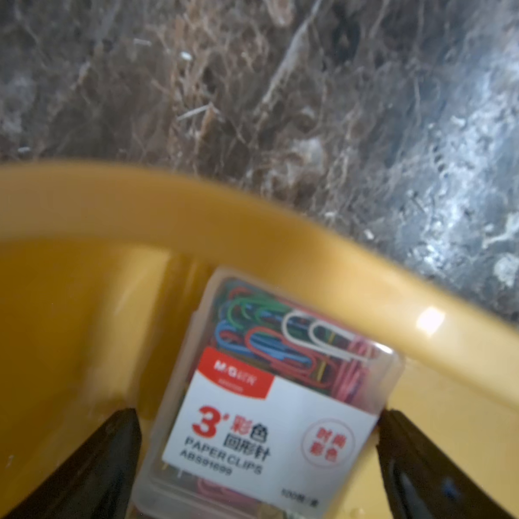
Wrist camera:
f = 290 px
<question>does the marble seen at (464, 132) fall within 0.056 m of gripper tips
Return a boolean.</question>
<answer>false</answer>
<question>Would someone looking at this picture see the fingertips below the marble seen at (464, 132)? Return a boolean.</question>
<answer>true</answer>
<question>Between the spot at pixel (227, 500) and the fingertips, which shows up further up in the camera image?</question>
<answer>the fingertips</answer>
